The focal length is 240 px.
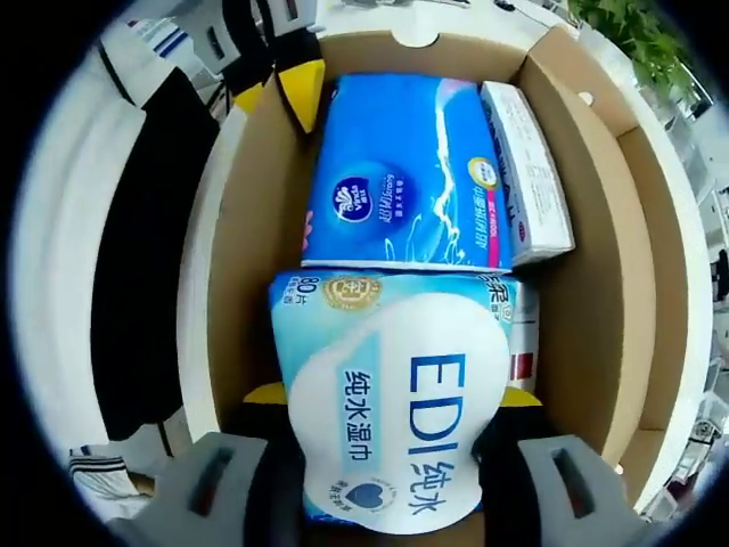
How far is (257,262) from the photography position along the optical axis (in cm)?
9.5

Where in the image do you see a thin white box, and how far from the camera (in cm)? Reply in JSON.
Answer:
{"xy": [526, 171], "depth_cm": 9.4}

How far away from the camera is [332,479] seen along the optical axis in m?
0.063

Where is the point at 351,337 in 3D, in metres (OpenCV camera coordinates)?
(-0.009, 0.018, 0.069)

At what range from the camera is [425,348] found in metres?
0.069

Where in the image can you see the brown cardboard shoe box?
[592, 228]

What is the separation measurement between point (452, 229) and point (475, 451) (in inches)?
3.52

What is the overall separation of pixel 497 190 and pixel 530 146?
37 mm

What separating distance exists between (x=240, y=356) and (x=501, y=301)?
104 millimetres

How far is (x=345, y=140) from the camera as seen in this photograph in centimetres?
10.5

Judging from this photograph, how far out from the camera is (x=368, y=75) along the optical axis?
0.114m

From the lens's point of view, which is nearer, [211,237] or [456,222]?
[456,222]

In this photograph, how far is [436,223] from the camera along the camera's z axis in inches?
3.79

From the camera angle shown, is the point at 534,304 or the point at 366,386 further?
the point at 534,304

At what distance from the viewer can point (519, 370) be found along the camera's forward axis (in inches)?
4.46

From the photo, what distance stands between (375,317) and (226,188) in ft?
0.230

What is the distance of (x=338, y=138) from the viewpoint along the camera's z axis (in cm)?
10.6

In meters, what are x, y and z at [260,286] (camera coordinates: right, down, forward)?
(-0.055, 0.003, 0.097)

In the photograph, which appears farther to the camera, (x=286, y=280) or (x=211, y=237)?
(x=211, y=237)
